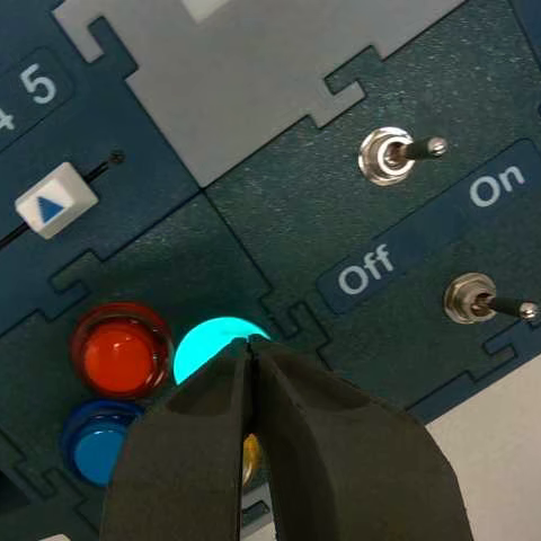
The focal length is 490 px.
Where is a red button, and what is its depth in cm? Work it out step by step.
Pixel: (122, 344)
Endpoints: (72, 351), (171, 351)
Apparent size = 171 - 72 = 99 px
Real size ≈ 3.0 cm
Distance = focal length × real size / apparent size = 490 × 3.0 / 99 = 14.8 cm
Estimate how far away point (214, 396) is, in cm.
9.6
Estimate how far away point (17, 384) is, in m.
0.153
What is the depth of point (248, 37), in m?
0.131
